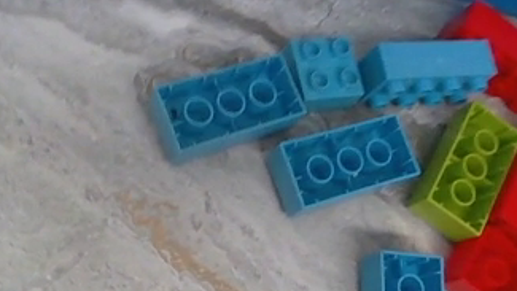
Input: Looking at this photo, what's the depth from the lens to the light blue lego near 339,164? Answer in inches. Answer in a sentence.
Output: Looking through the camera, the light blue lego near 339,164 is about 11.2in away.
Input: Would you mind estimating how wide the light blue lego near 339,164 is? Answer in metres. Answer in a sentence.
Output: From the image, the width of the light blue lego near 339,164 is estimated at 0.032m.
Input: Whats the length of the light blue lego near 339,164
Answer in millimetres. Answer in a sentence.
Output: In the real world, the longest dimension of the light blue lego near 339,164 is about 68mm.
